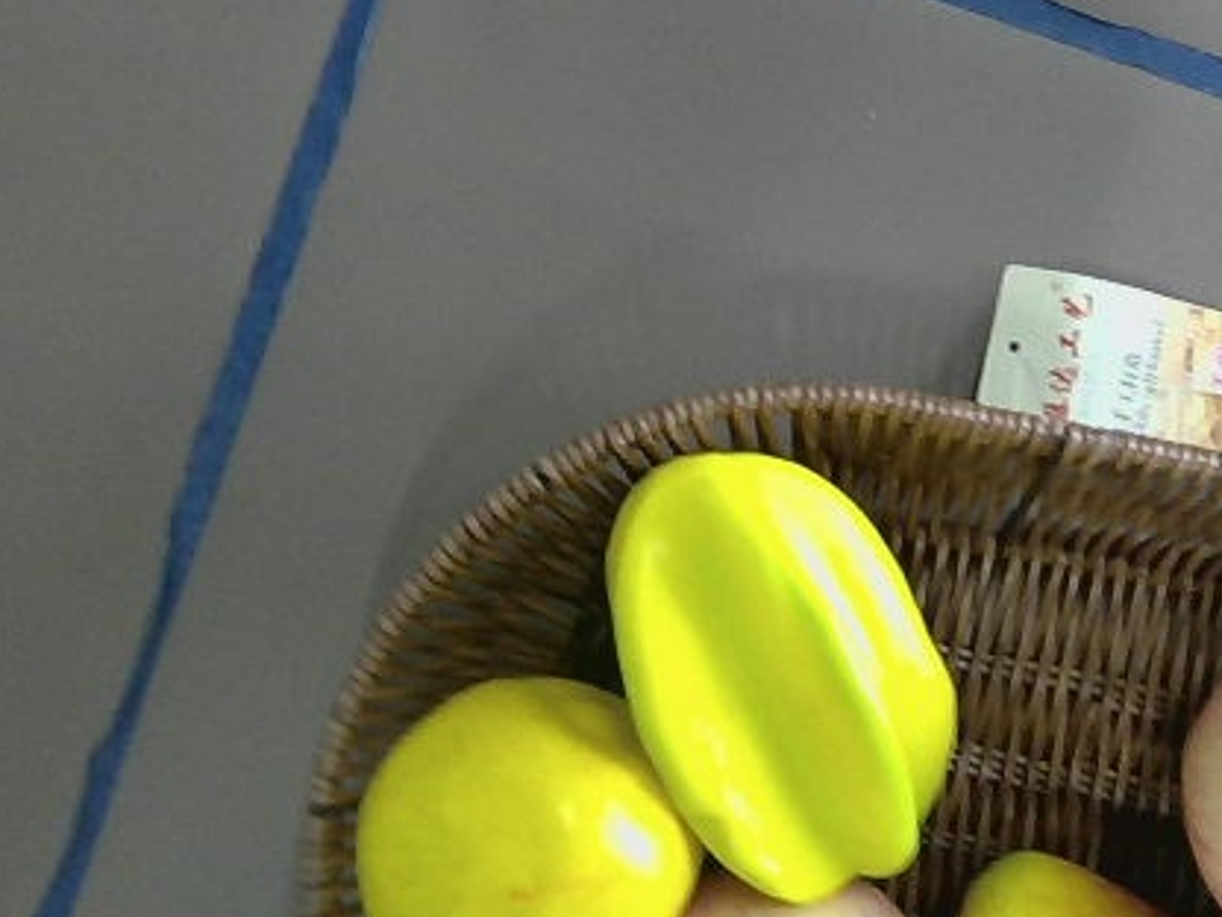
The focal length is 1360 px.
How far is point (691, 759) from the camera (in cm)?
28.2
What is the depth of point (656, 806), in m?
0.284
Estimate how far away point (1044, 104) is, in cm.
35.0
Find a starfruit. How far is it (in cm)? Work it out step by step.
Position in the image: (791, 698)
Endpoints: (681, 458), (872, 875)
Span in the image = sqrt((872 - 681)^2 + (875 - 458)^2) = 459 px
Real span: about 10.1 cm
Distance from the camera = focal length * real span / span in the image = 1360 * 10.1 / 459 = 29.9 cm
